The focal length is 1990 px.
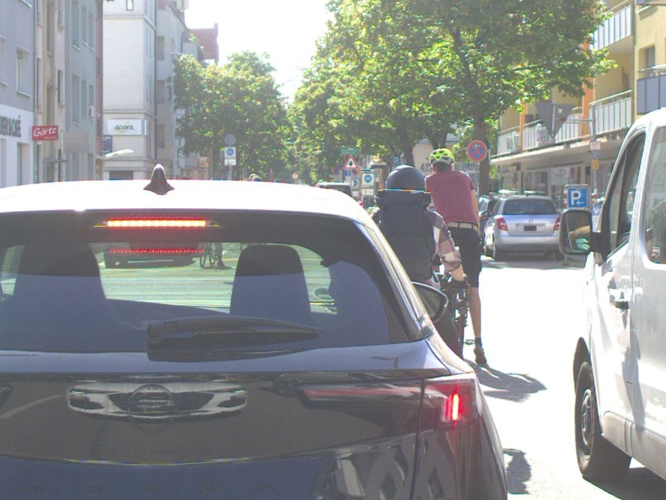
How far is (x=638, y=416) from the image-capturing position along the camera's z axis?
9.40m

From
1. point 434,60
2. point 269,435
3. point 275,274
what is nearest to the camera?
point 269,435

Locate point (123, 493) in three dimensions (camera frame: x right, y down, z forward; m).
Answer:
(-0.48, 0.55, 4.53)

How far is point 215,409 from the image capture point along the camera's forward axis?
14.9 feet

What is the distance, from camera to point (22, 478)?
15.1ft

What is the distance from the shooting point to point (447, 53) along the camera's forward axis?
6035 centimetres

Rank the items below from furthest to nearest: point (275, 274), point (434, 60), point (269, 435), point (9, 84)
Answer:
point (434, 60), point (9, 84), point (275, 274), point (269, 435)

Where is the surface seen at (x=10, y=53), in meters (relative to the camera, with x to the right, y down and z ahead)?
(-8.95, -5.41, 54.82)

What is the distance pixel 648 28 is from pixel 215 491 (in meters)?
56.7

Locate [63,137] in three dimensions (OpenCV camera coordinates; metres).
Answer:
(-8.48, -3.51, 62.22)

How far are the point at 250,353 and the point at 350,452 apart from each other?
1.15 feet

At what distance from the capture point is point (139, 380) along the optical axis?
4541mm

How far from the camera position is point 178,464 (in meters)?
4.48

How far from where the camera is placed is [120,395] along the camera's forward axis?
4528 millimetres

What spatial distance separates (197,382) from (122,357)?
18cm

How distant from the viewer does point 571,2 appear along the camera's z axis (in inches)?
2110

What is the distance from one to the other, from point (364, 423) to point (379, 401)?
0.20 feet

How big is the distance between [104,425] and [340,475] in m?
0.59

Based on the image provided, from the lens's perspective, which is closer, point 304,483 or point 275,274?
point 304,483

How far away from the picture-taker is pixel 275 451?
456 cm

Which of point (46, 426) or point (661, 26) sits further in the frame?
point (661, 26)

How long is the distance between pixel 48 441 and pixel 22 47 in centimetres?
5352

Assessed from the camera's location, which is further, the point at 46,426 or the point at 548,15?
the point at 548,15
